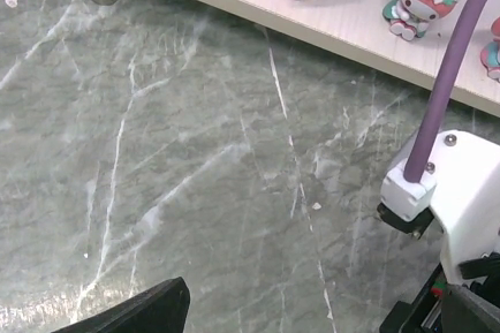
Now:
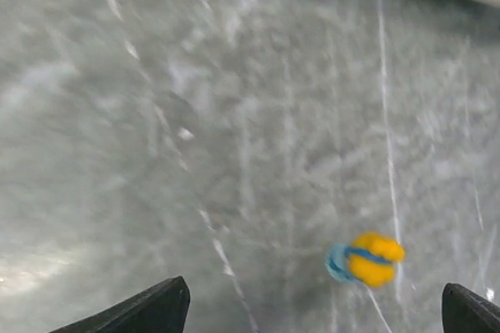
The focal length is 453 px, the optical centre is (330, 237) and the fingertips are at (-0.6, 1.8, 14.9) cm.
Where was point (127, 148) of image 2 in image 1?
[274, 209]
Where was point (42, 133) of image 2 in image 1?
[221, 189]
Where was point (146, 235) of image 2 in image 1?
[276, 276]
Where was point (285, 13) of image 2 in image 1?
[401, 129]
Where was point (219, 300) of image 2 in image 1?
out of view
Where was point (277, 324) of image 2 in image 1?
out of view
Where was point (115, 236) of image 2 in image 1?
[255, 272]
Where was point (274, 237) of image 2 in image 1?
[368, 297]
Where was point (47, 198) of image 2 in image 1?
[215, 235]
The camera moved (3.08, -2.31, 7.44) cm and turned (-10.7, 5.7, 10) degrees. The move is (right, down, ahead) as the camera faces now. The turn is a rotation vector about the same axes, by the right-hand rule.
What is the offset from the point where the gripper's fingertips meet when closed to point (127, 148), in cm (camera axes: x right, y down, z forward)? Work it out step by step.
Same point in image 1: (274, 209)
Lens distortion: small
Without the rotation = (274, 209) rotated by (10.7, -5.7, -10) degrees = (214, 136)
Disparity in x = 214 − 127 = 87 px
Pixels from centre = 214 − 330 = -116 px
Depth = (focal length × move right − pixels from centre × move ahead) ÷ disparity = (453 × 3.08 − (-116) × 7.44) ÷ 87 = (1395.24 − (-863.04)) ÷ 87 = 2258.28 ÷ 87 = 26.0 cm
Right of the camera ≈ -11.8 cm
Down from the camera ≈ -5.2 cm
Offset = (right, down, depth) − fingertips = (-11.8, -5.2, 26.0) − (-0.6, 1.8, 14.9) = (-11.2, -7.0, 11.1) cm
Between the fingers? no
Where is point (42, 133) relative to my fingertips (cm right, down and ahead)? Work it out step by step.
Same point in image 1: (221, 189)
Lens distortion: small
Without the rotation = (221, 189) rotated by (10.7, -5.7, -10) degrees = (152, 124)
Disparity in x = 152 − 42 = 110 px
Pixels from centre = 152 − 330 = -178 px
Depth = (focal length × move right − pixels from centre × move ahead) ÷ disparity = (453 × 3.08 − (-178) × 7.44) ÷ 110 = (1395.24 − (-1324.32)) ÷ 110 = 2719.56 ÷ 110 = 24.7 cm
Right of the camera ≈ -15.9 cm
Down from the camera ≈ -5.8 cm
Offset = (right, down, depth) − fingertips = (-15.9, -5.8, 24.7) − (-0.6, 1.8, 14.9) = (-15.3, -7.6, 9.8) cm
Between the fingers? no
